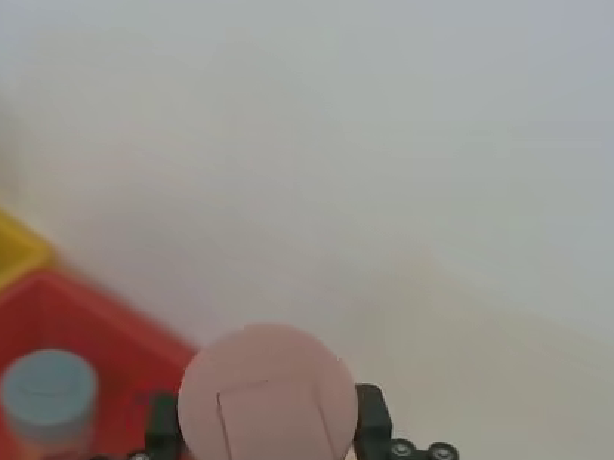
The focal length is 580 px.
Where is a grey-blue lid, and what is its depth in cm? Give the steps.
Position in the image: (48, 386)
Opposite edges: (47, 349), (47, 441)
Span in the image = 441 - 349 = 92 px
Actual span ~ 5.0 cm
Distance from the camera = focal length * actual span / span in the image = 580 * 5.0 / 92 = 31.5 cm
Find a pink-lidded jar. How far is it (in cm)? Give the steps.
Position in the image: (268, 406)
Opposite edges: (181, 426), (355, 426)
Span in the image = 355 - 181 = 174 px
Actual span ~ 4.7 cm
Distance from the camera = focal length * actual span / span in the image = 580 * 4.7 / 174 = 15.7 cm
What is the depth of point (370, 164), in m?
0.243
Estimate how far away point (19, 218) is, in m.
0.414
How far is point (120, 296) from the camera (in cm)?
38.9
